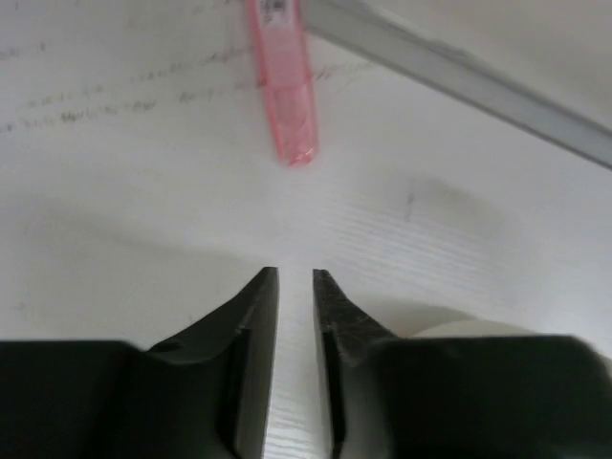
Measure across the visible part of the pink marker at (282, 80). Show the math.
True span: about 2.7 cm
Edges: (261, 84), (311, 75)
Apparent span = sqrt((311 - 261)^2 + (84 - 75)^2) = 51 px
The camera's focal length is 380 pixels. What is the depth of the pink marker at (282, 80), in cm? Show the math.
Distance = focal length * true span / apparent span = 380 * 2.7 / 51 = 20.1 cm
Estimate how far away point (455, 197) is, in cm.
21.3
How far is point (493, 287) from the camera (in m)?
0.220
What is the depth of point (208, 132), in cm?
18.7
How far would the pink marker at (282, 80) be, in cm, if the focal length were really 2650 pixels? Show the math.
Distance = focal length * true span / apparent span = 2650 * 2.7 / 51 = 140.3 cm
